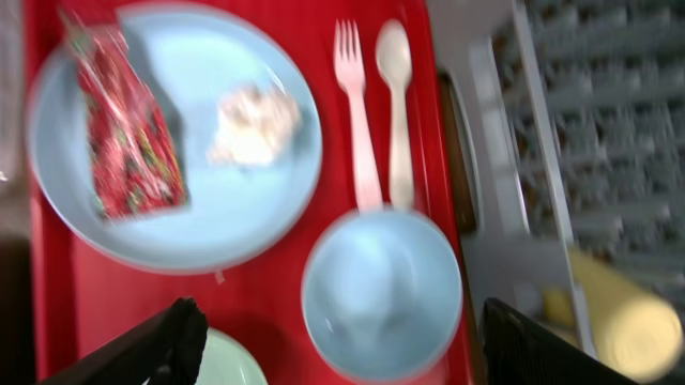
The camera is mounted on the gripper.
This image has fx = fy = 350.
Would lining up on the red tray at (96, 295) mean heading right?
Nope
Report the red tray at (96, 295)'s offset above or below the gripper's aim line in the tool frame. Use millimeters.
90 millimeters down
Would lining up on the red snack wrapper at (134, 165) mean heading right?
Nope
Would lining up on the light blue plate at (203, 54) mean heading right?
Nope
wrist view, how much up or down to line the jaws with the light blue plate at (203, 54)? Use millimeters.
52 millimeters up
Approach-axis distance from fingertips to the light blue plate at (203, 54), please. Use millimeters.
Roughly 209 millimeters
